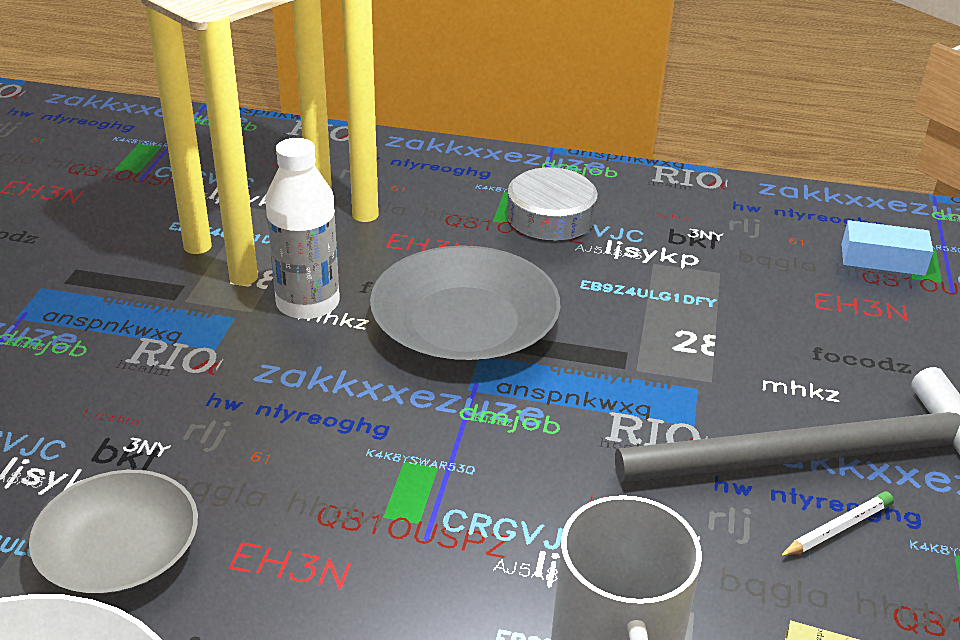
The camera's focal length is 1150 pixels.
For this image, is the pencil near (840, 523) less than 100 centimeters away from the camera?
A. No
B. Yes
B
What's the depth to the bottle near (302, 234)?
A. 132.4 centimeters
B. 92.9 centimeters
B
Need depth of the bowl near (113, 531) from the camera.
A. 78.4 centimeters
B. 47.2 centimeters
A
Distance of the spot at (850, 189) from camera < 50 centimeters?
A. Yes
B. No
B
